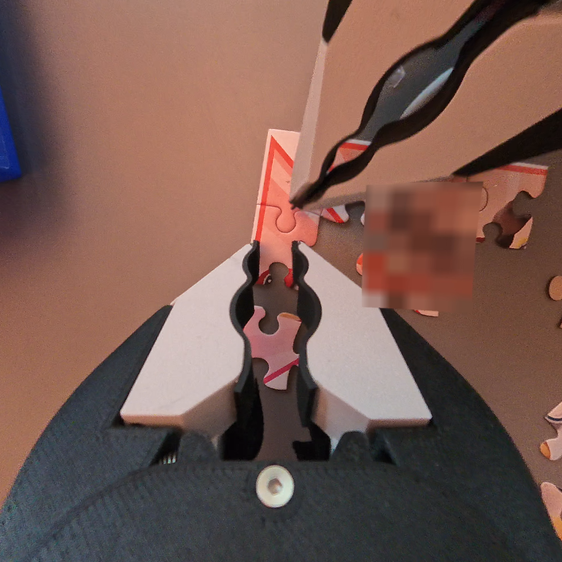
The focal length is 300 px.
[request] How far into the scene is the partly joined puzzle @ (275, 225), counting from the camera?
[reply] 15.4 centimetres
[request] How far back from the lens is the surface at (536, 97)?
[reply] 7.7 centimetres
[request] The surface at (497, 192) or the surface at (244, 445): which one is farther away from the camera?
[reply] The surface at (244, 445)
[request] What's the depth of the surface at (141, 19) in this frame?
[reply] 14.9 centimetres
